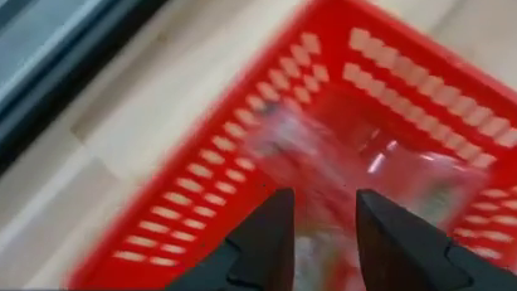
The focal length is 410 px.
[request] What's the remaining forward stroke to the red basket at pixel (345, 48)? Answer in centimetres. No need to be exact.
[reply] ~8 cm
[request] If the end effector should aim straight at the red basket at pixel (345, 48), what in-plane move is needed? Answer in centimetres. No need to be exact.
[reply] Right by 1 cm; up by 3 cm
